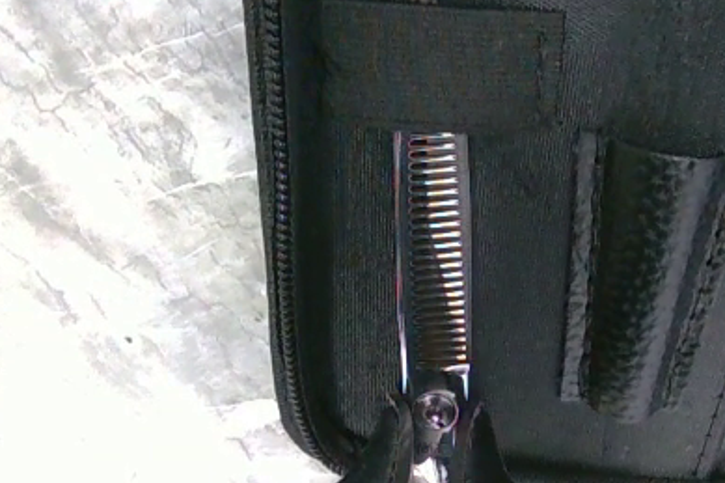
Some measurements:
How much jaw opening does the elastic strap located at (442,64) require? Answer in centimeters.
about 1.9 centimeters
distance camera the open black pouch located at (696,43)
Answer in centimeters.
about 11.1 centimeters
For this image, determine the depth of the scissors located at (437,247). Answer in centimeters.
about 13.3 centimeters
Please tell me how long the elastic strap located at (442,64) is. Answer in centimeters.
about 3.7 centimeters
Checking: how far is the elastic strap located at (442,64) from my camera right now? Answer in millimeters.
about 115 millimeters
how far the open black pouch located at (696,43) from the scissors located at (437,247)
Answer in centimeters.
about 5.4 centimeters
